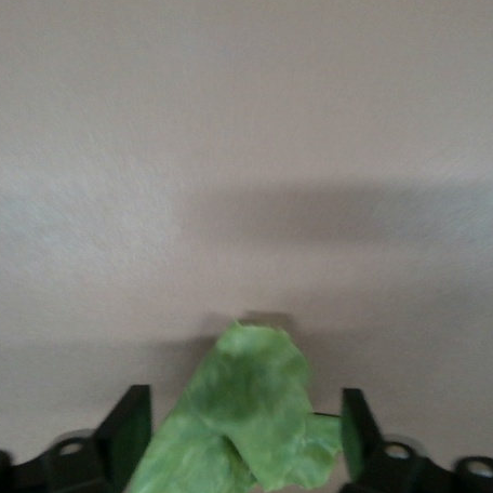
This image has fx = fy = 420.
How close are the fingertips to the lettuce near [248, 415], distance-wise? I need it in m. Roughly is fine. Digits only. 0.02
